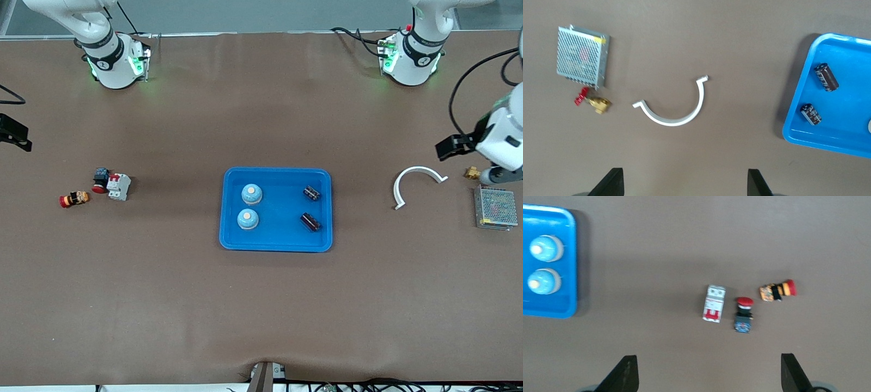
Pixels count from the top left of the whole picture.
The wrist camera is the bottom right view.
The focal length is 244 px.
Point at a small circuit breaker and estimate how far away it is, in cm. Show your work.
Pixel: (714, 302)
Edges: (710, 320), (717, 286)
Apparent size = sqrt((717 - 710)**2 + (320 - 286)**2) = 35 px
Physical size ~ 7.8 cm
Depth = focal length * physical size / apparent size = 244 * 7.8 / 35 = 54.4 cm
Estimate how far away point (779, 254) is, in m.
0.558
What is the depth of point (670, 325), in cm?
59.9
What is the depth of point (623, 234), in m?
0.571
